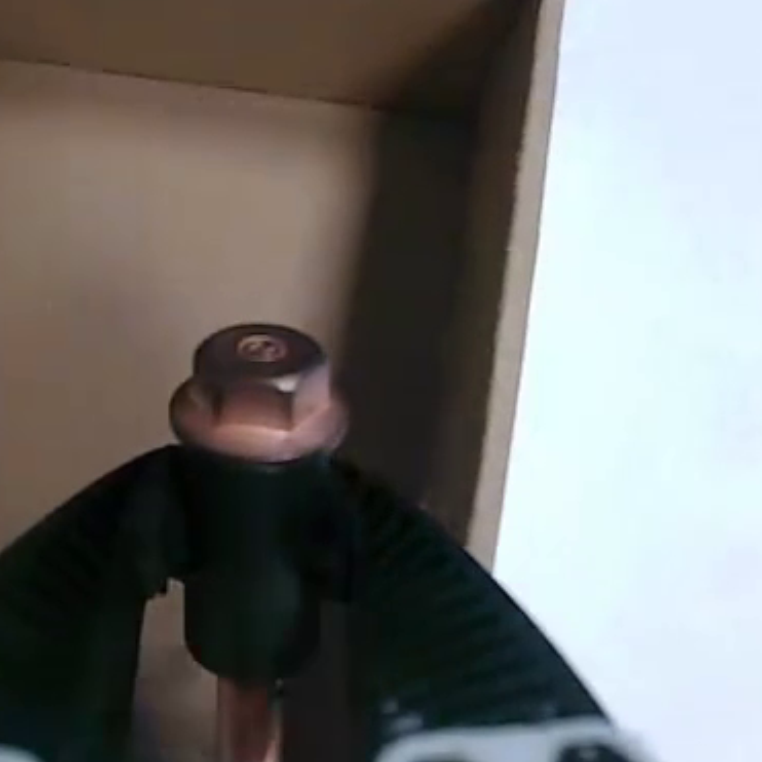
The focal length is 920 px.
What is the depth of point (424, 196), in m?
0.22
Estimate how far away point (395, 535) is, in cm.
11.8
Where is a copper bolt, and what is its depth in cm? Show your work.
Location: (247, 707)
Edge pixels: (218, 742), (280, 742)
Size in the image = 280 - 218 = 62 px
True size: about 1.0 cm
Distance = focal length * true size / size in the image = 920 * 1.0 / 62 = 14.8 cm
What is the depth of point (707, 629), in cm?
18.3
